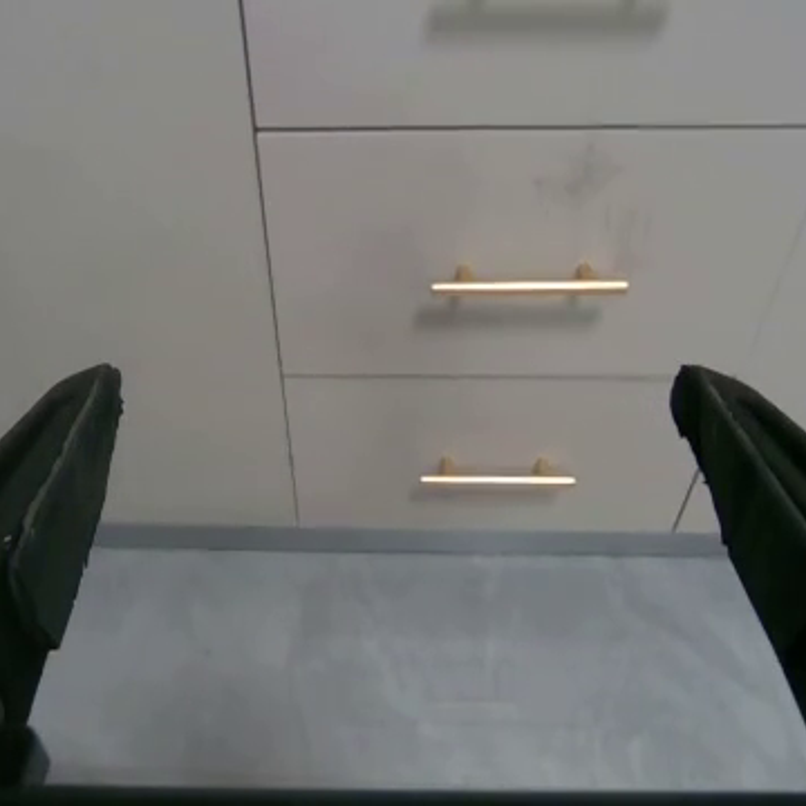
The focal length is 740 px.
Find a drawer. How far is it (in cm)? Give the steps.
Position in the image: (668, 204)
Endpoints: (272, 252), (789, 252)
Size in pixels = 789 − 272 = 517 px
True size ≈ 41.9 cm
Distance from the camera = focal length × true size ÷ size in pixels = 740 × 41.9 ÷ 517 = 60.0 cm
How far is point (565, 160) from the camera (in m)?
0.541
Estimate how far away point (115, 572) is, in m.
0.865
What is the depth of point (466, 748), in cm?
71.0
